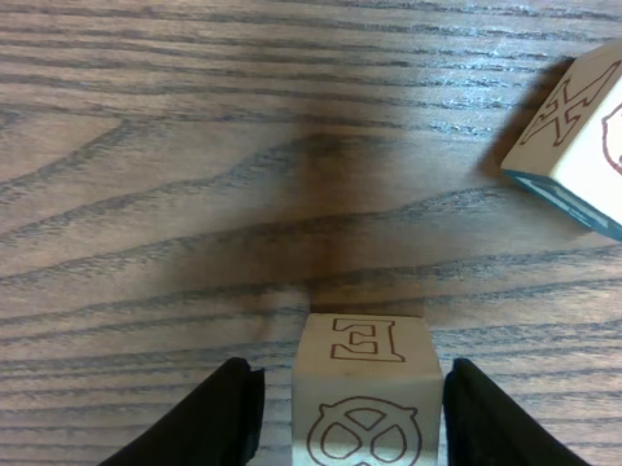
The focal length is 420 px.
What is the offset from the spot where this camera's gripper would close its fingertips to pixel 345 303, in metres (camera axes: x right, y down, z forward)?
(0.004, -0.015, 0.017)

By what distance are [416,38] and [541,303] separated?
2.88 inches

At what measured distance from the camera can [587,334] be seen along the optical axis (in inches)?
4.12

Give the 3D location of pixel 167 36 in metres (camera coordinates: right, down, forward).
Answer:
(-0.034, -0.047, 0.104)

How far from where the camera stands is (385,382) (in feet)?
0.268

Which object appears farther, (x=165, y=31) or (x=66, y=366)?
(x=66, y=366)

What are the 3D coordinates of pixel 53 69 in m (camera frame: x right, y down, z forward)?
(-0.064, -0.041, 0.109)

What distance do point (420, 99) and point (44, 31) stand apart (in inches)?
3.68

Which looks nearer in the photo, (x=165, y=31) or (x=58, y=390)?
(x=165, y=31)

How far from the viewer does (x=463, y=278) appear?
10.6 cm

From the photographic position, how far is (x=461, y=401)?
0.236ft

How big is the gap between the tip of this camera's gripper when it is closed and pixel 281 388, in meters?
0.029

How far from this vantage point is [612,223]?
7.4 cm

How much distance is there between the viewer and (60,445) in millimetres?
132

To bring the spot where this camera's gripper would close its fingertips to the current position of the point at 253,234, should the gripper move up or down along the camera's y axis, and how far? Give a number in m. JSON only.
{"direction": "up", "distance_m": 0.033}

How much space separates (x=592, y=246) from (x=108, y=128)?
0.126 metres

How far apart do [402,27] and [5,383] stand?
0.488 feet

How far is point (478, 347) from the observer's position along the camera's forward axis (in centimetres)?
10.9

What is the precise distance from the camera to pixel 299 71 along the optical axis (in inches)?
3.99

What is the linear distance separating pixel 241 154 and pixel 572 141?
7.3cm

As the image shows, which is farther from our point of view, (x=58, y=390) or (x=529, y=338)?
(x=58, y=390)

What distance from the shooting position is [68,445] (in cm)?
13.2

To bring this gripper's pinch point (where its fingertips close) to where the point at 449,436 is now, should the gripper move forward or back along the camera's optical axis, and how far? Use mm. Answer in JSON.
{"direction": "back", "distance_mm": 20}

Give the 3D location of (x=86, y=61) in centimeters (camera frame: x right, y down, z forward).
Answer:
(-5.5, -4.3, 10.8)

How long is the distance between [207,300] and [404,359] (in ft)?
0.184
